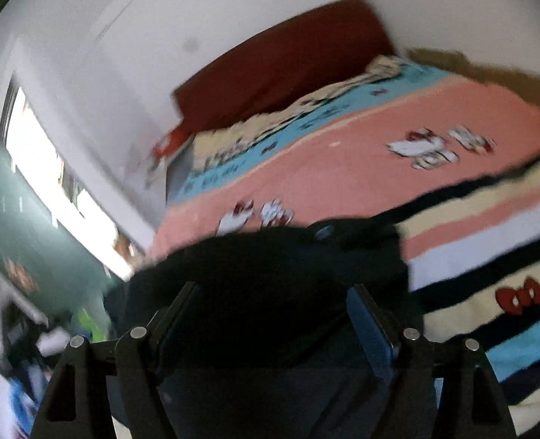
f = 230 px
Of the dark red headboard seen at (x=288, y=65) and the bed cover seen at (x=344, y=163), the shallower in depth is the bed cover.
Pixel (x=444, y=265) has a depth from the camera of 25.6 centimetres.
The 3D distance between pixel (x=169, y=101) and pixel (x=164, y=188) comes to 70.6 centimetres.
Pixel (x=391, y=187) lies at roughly 43.4 centimetres from the camera.
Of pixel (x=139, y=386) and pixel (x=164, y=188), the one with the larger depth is pixel (x=164, y=188).
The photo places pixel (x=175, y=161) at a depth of 147.6 centimetres.
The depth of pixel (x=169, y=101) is 150.8 centimetres.
